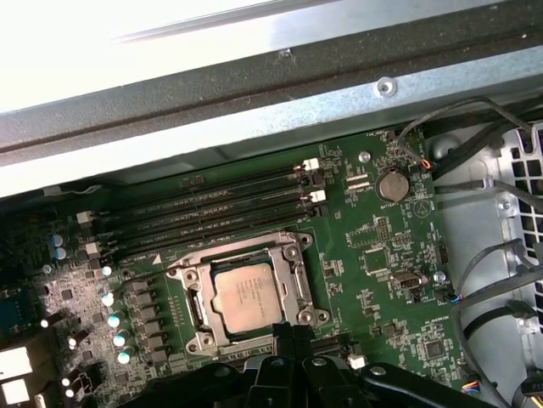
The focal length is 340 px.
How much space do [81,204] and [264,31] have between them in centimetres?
17.5

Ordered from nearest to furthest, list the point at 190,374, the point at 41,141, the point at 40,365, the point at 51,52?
the point at 41,141
the point at 190,374
the point at 40,365
the point at 51,52

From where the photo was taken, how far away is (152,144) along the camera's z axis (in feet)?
0.26

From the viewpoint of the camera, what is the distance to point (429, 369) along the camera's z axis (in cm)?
24.2

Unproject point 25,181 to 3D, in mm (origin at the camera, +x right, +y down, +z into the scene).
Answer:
(-59, -6, 79)

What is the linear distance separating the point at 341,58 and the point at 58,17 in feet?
0.82

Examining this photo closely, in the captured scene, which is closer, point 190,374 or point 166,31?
point 190,374

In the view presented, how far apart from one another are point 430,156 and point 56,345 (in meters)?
0.30

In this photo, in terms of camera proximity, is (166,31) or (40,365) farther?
(166,31)

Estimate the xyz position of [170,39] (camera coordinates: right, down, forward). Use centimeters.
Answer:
(-7.2, -12.0, 23.8)

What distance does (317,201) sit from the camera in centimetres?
22.4

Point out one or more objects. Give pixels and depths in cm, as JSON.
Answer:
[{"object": "cpu cover", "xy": [293, 285], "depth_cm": 22.7}]

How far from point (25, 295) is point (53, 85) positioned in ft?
0.49

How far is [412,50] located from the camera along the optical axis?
0.258 feet

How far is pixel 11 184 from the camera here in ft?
0.26

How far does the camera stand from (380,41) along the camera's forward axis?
0.08 m

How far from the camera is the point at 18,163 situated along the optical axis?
3.09 inches

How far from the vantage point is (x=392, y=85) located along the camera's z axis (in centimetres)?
8.0
